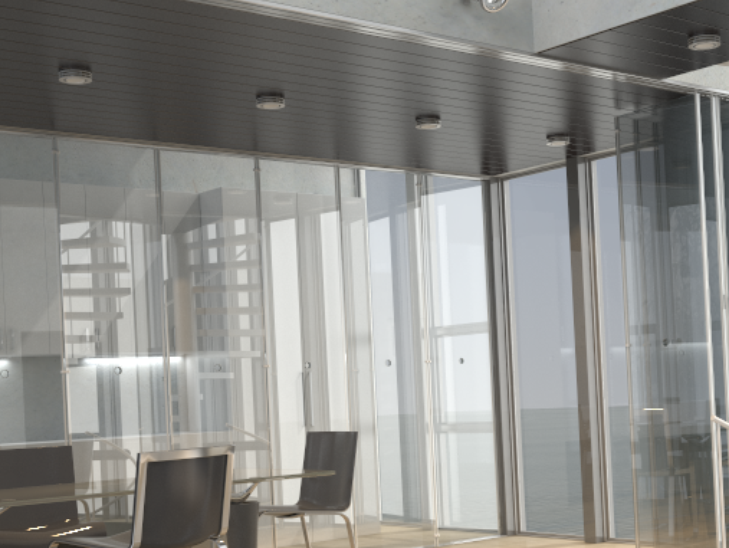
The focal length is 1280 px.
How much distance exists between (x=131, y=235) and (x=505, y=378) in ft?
10.2

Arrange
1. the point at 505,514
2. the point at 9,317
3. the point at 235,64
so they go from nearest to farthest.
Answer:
the point at 235,64, the point at 9,317, the point at 505,514

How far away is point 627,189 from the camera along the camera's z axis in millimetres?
7362

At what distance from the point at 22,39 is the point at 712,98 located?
3598mm

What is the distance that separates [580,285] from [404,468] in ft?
5.81

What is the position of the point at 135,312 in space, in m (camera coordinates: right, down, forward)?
(-1.36, 0.24, 7.83)

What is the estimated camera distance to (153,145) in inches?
315

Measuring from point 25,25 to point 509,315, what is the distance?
4915 mm

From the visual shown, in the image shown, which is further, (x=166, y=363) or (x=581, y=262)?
(x=581, y=262)

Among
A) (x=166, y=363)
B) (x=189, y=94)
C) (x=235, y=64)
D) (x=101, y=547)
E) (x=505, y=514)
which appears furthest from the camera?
(x=505, y=514)

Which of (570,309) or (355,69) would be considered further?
(570,309)

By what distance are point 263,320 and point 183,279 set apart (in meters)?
0.59

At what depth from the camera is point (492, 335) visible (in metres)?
9.54

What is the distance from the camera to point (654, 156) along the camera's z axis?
7.17 metres

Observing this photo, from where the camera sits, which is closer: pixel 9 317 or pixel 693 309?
pixel 693 309

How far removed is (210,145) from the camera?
26.7 feet

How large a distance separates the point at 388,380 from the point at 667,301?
2.45 metres

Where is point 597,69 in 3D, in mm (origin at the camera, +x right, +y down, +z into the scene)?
(1168, -1022, 6401)

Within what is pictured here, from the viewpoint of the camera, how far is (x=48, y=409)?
7410 mm

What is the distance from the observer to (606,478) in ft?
28.6

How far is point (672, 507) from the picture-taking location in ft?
22.9

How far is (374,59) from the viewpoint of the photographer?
617 cm

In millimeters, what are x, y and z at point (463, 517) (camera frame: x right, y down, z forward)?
(715, 1762, 9140)
